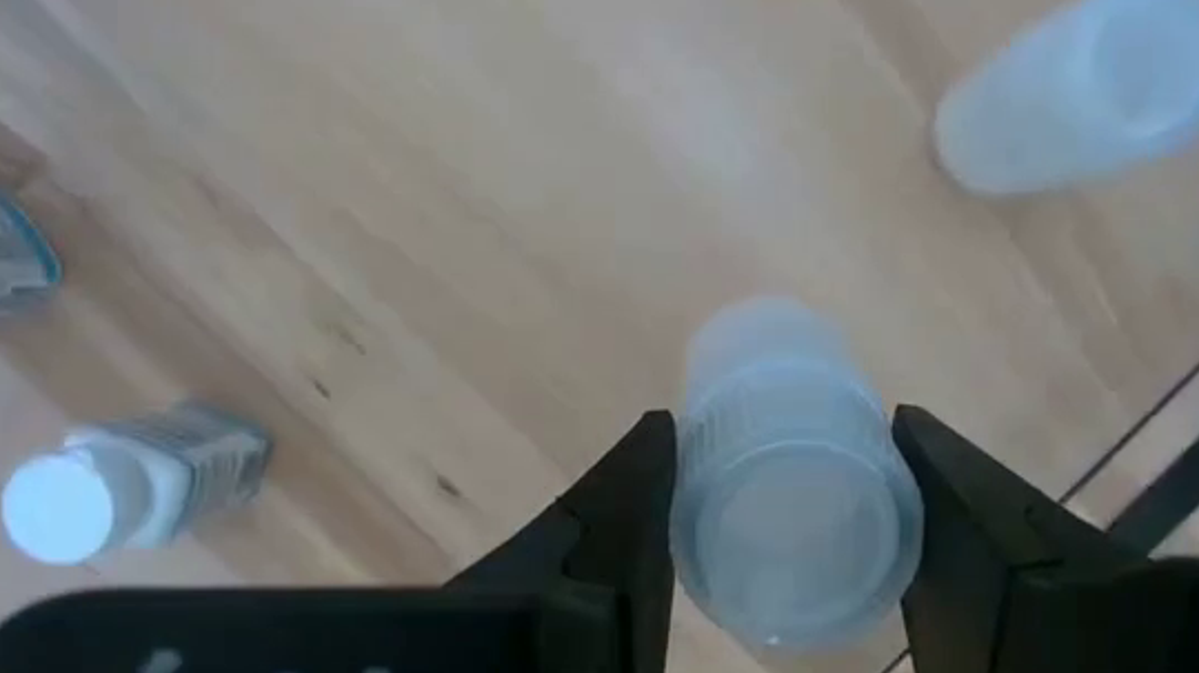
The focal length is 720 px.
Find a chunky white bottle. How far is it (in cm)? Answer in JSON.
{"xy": [1102, 92], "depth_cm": 11.7}
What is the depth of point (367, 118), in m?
0.181
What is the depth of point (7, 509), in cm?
25.2
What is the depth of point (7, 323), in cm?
33.1
